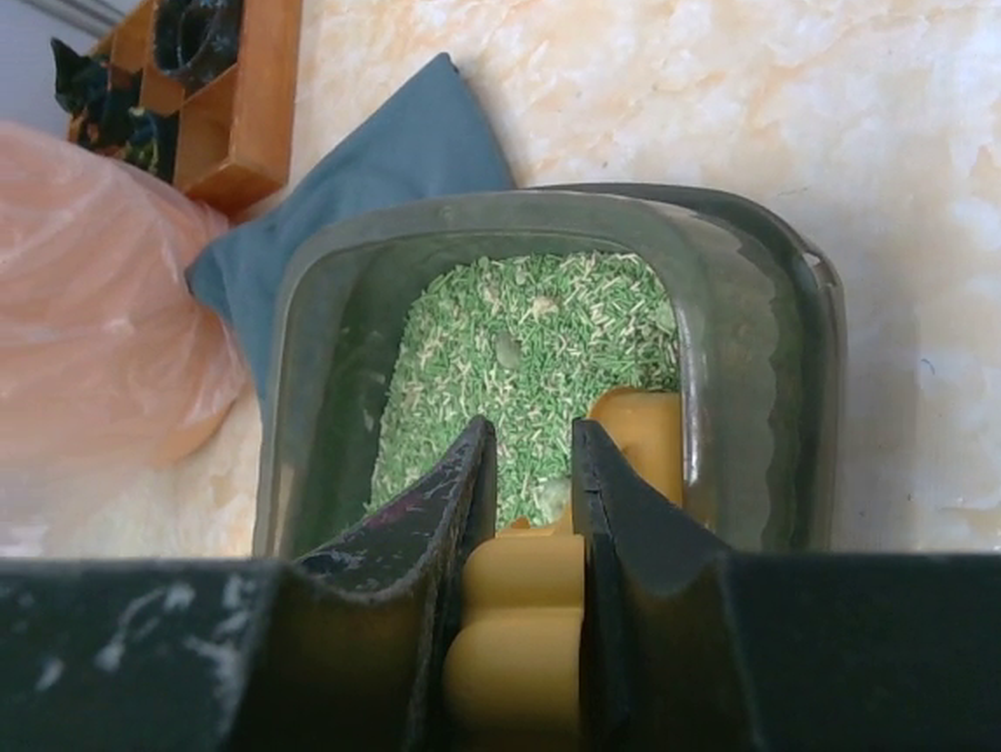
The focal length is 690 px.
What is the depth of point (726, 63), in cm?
33.4
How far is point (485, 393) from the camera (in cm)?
33.2
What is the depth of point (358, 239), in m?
0.281
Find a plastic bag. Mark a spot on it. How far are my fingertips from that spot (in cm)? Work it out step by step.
Where the fingertips would meet: at (540, 432), depth ≈ 14.9 cm
Plastic bag: at (122, 372), depth ≈ 42.0 cm
Ahead = object depth − fingertip depth = 42.0 − 14.9 = 27.1 cm
Right of the fingertips ≈ -26.6 cm
Down from the fingertips ≈ 0.1 cm
Distance = √(ahead² + right² + down²) = √(27.1² + (-26.6)² + 0.1²) = 38.0 cm
